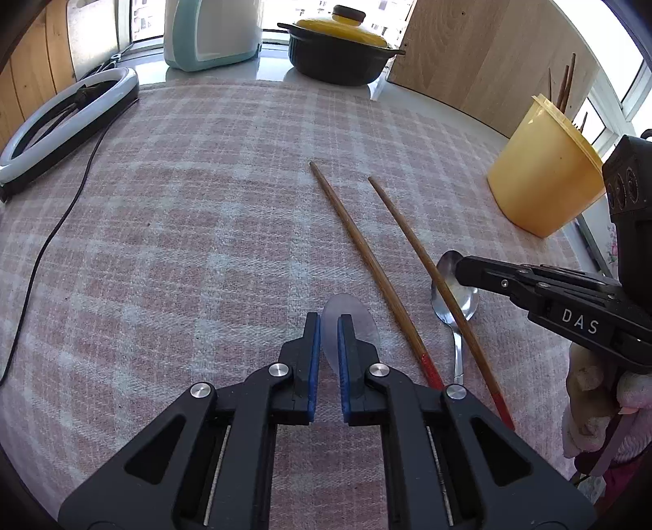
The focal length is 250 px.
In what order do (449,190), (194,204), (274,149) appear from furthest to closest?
(449,190)
(274,149)
(194,204)

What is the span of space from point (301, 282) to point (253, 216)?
5.5 cm

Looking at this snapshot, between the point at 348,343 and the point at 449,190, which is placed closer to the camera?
the point at 348,343

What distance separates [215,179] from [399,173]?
0.159m

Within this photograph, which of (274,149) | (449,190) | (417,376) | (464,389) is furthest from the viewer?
(449,190)

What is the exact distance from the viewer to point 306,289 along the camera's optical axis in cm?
14.2

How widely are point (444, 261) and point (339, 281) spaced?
8.4 cm

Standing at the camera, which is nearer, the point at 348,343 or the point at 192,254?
the point at 348,343

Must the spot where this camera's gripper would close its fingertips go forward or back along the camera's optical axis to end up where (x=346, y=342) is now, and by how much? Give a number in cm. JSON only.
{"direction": "back", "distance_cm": 3.5}

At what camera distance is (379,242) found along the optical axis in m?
0.172

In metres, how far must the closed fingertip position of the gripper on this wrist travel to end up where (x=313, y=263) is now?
0.038

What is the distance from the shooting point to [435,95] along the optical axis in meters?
0.389

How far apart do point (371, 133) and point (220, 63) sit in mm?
259

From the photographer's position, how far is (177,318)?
115 millimetres

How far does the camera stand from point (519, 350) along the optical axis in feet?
0.511

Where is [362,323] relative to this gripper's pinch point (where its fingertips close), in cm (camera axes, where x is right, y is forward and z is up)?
(2.0, 0.8, -0.3)

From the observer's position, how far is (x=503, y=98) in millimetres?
365

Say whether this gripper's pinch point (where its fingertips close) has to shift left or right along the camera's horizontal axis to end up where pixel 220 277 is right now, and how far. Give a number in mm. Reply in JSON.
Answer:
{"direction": "left", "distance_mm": 60}

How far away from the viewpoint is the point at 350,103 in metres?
0.272

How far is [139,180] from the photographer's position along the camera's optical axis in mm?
148

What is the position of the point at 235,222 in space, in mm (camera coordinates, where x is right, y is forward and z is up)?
(-58, 152, 22)

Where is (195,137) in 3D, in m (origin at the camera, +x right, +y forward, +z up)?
(-0.116, 0.183, 0.106)

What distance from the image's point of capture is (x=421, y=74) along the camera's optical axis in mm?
356

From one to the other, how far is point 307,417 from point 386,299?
9.8 centimetres

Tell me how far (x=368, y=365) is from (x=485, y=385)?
0.401 ft

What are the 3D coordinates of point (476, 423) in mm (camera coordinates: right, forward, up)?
(44, 52, -49)

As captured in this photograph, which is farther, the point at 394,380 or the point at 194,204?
the point at 194,204
